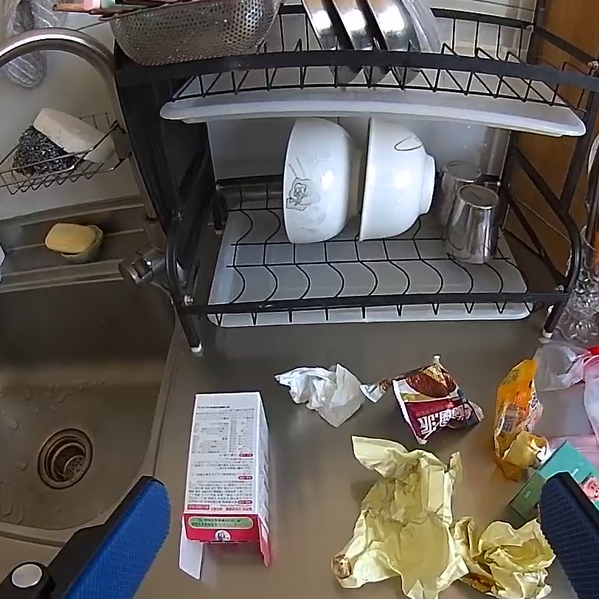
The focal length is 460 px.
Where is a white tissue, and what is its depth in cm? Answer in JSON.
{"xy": [321, 386], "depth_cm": 42.7}
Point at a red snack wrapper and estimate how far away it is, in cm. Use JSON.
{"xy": [435, 404], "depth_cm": 38.8}
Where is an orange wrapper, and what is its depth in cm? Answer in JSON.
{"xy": [516, 408], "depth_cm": 35.4}
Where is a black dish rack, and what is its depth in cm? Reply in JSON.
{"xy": [406, 62], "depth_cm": 26.0}
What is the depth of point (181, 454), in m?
0.41
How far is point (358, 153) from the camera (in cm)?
46.5
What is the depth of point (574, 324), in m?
0.51
